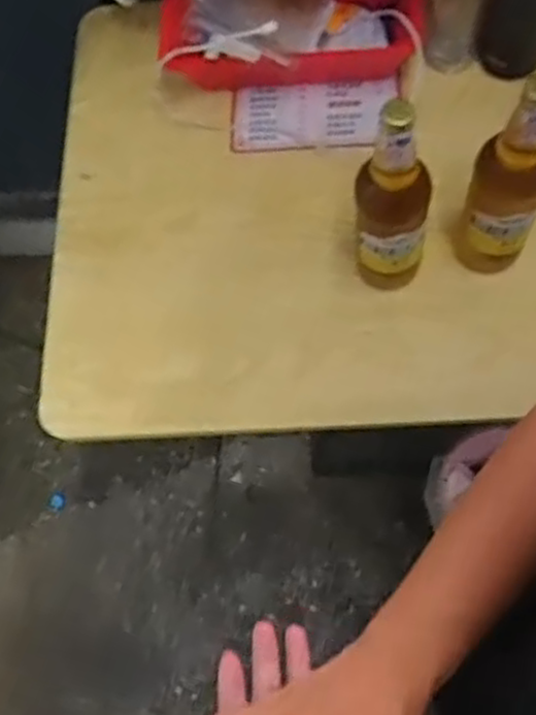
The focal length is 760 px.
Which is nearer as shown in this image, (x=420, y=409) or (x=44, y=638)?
(x=420, y=409)

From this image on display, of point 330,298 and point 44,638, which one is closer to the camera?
point 330,298

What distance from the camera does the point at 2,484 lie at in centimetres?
151.3

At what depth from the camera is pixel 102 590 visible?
1.40 metres

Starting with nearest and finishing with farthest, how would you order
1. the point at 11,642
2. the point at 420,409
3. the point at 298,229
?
the point at 420,409 < the point at 298,229 < the point at 11,642

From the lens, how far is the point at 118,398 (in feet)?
2.69

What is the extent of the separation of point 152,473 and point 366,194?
3.055 ft

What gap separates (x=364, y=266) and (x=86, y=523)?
89.0cm

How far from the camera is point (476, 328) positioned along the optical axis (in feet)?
2.63

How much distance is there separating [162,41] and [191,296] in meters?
0.31

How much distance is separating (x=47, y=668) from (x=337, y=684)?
42.79 inches

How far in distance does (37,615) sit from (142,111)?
0.94 meters

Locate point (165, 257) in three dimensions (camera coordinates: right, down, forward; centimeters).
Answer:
(-11.4, -11.2, 85.9)

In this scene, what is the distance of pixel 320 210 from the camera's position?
85.5 cm

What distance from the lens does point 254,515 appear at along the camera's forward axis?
4.808 ft

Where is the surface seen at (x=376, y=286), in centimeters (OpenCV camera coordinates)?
(11.6, -7.6, 81.3)

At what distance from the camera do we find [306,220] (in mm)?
856

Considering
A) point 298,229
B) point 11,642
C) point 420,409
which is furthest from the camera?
point 11,642

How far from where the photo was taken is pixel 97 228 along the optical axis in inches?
34.77

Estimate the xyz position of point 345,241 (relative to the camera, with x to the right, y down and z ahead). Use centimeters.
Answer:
(8.6, -12.8, 84.0)

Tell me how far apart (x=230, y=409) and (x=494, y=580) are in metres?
0.40

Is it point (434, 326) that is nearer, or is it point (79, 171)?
point (434, 326)

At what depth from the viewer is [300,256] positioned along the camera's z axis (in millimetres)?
851
